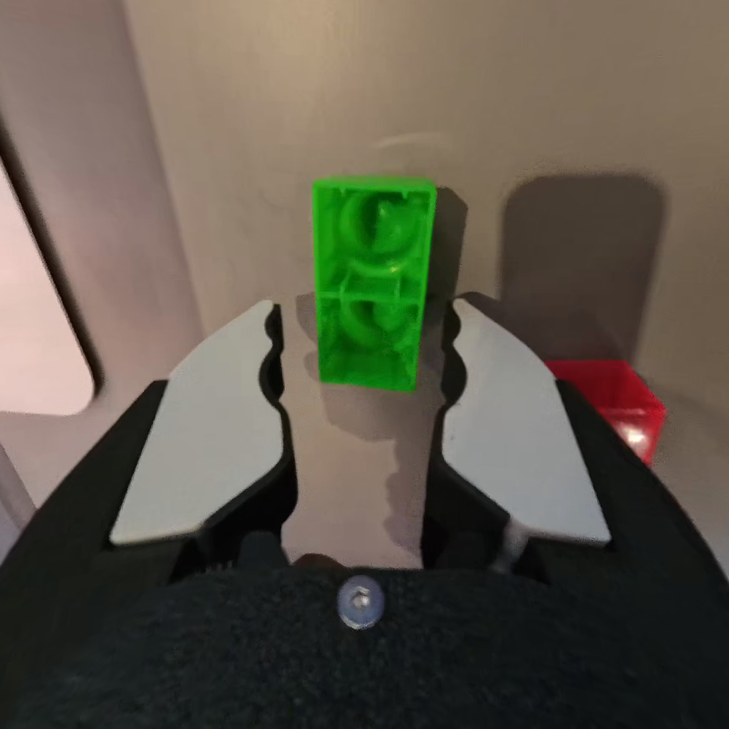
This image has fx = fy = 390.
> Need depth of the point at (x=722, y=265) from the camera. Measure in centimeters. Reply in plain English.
Maybe 12.7 cm.
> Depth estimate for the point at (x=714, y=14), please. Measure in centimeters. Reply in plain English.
I'd say 9.4 cm.
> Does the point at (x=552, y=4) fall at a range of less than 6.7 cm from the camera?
Nope.
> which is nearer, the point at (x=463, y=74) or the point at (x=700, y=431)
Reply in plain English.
The point at (x=463, y=74) is closer.
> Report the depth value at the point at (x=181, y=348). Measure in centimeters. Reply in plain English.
18.1 cm.
